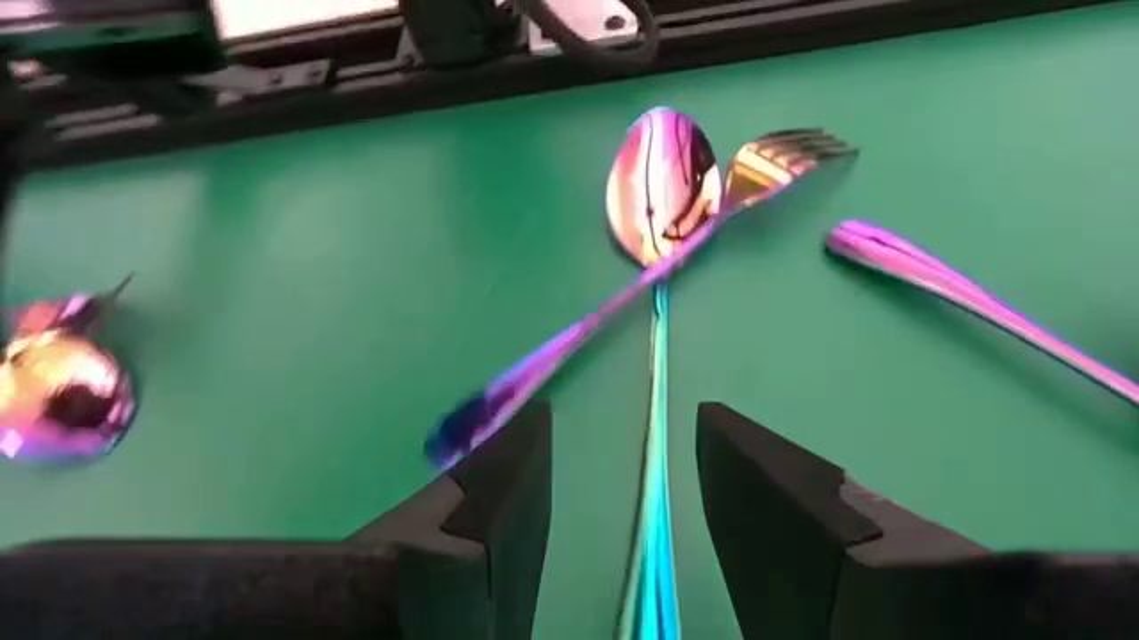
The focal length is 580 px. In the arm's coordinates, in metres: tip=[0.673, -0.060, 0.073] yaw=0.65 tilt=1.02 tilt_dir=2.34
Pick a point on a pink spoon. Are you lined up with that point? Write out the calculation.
Pink spoon: pixel (54, 395)
Going straight down, the gripper lands at: (650, 525)
Gap right in the image ≈ -0.205 m
Gap up in the image ≈ 0.049 m
Image right, in the arm's axes = (cos(yaw), sin(yaw)) = (cos(0.65), sin(0.65)) = (0.796, 0.605)
Image up, in the arm's axes = (-sin(yaw), cos(yaw)) = (-0.605, 0.796)
Move = gap right · image right + gap up · image up = -0.205 · (0.796, 0.605) + 0.049 · (-0.605, 0.796) = (-0.193, -0.085) m
Target = tip + move = (0.673, -0.060) + (-0.193, -0.085) = (0.480, -0.145) m
Distance to move = √((-0.193)² + (-0.085)²) = 0.211 m
Lined up (within 0.02 m)? 0.211 ≥ 0.02, so no
